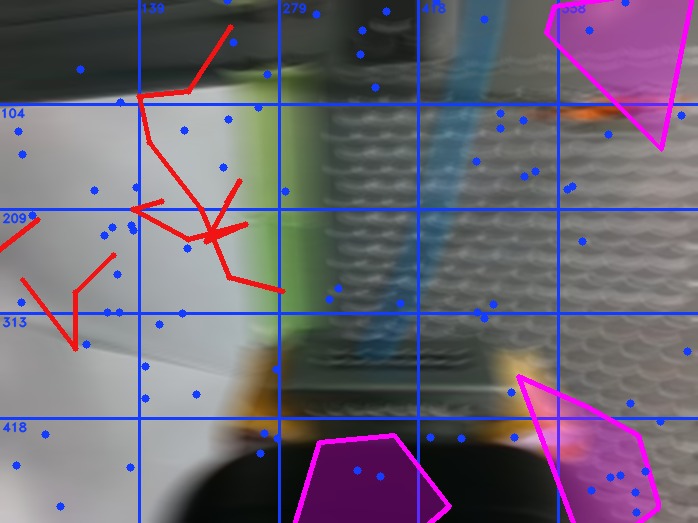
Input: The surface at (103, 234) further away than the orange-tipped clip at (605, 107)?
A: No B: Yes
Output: B
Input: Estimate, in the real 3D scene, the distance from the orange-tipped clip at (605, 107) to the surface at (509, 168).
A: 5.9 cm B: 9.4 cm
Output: A
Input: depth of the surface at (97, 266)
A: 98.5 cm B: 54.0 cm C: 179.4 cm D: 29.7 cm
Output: B
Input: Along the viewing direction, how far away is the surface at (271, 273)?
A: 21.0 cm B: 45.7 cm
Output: B
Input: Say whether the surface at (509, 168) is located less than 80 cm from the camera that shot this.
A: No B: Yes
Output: B
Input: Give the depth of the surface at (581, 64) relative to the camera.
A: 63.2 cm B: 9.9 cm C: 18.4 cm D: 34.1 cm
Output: D
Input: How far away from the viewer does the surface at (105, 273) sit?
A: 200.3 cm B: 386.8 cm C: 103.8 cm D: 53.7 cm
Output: D
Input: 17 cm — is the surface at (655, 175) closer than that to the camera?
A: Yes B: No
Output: B
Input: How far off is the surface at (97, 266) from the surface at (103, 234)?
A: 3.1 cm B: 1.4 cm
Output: A
